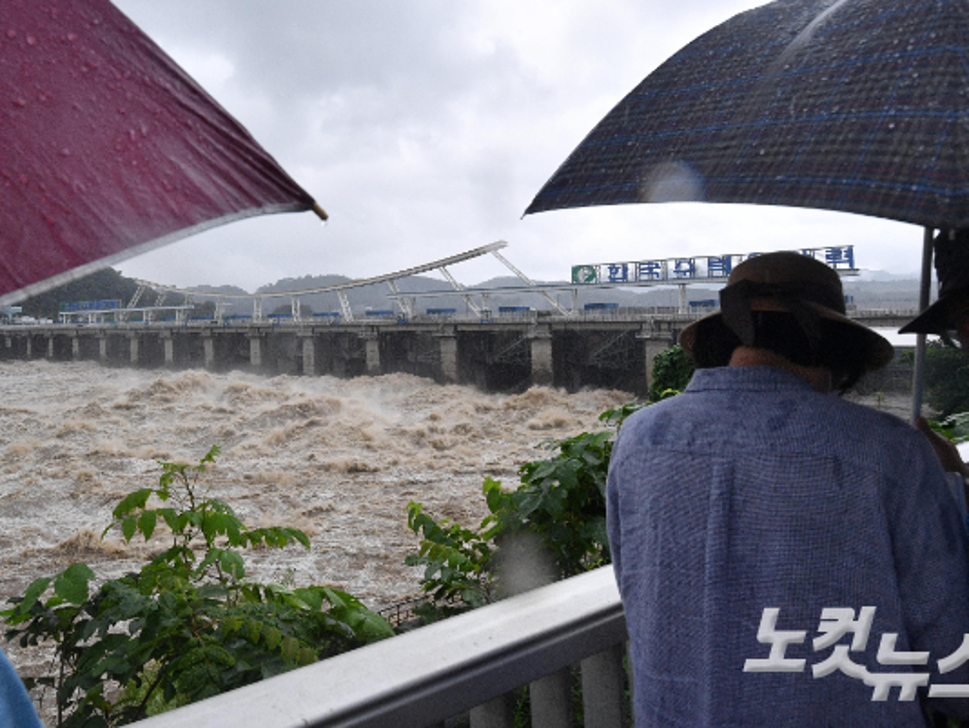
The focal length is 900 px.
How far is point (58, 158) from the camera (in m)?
0.834
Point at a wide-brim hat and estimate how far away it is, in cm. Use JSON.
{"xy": [784, 296], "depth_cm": 154.8}
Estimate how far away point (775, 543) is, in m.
1.466
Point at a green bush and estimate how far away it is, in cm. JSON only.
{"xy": [516, 514], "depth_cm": 289.5}
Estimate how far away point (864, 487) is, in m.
1.416
